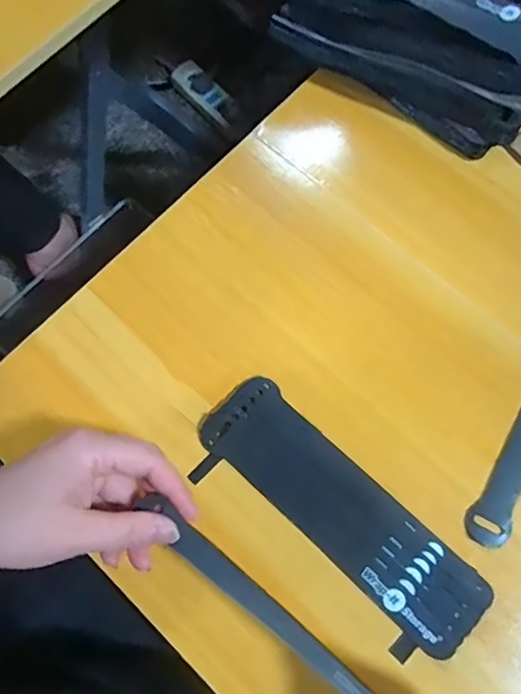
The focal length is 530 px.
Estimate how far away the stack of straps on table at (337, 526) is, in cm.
34.0
